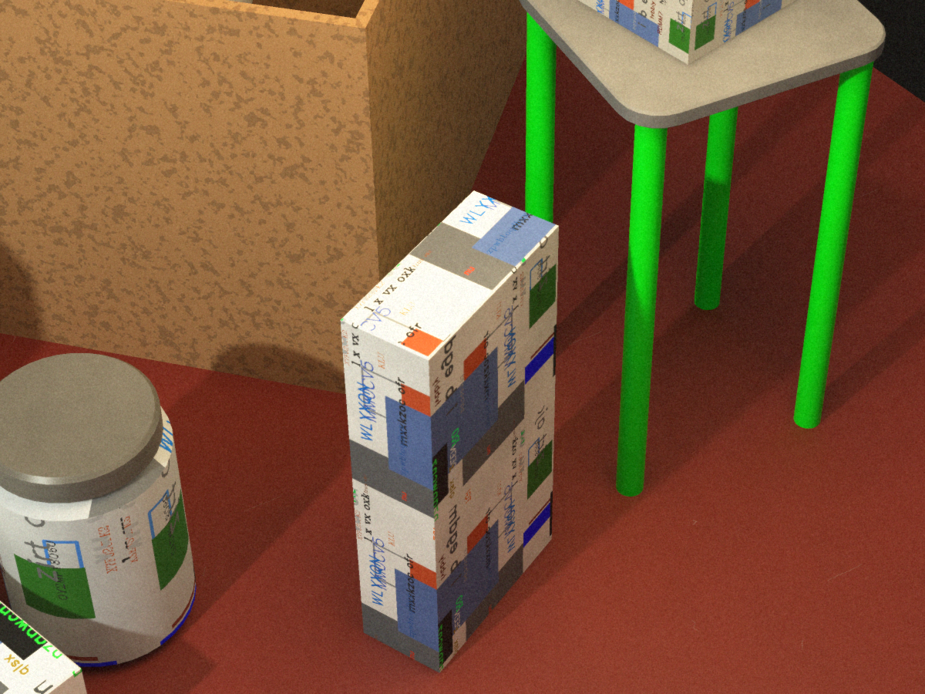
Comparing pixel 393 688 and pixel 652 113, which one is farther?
pixel 393 688

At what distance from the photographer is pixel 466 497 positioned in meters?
0.86

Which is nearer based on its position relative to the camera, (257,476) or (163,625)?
(163,625)

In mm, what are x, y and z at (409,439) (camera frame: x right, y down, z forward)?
(-20, 36, 814)

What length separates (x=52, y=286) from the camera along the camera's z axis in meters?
1.03

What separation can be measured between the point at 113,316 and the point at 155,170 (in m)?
0.10

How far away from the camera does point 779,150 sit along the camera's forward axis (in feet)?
3.82

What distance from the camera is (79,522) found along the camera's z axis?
0.84 meters

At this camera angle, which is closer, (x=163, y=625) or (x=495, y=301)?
(x=495, y=301)

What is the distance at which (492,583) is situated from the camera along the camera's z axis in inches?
36.14

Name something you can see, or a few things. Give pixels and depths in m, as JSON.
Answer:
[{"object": "box", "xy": [452, 425], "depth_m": 0.817}]

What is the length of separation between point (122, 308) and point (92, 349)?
1.51 inches

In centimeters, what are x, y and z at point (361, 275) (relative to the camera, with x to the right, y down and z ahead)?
(-4.7, -3.3, 97.3)

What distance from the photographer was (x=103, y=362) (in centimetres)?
87.6

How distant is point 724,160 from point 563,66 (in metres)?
0.24

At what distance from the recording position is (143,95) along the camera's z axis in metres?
0.93

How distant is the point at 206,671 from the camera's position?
909 mm

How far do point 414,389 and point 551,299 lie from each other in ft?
0.29
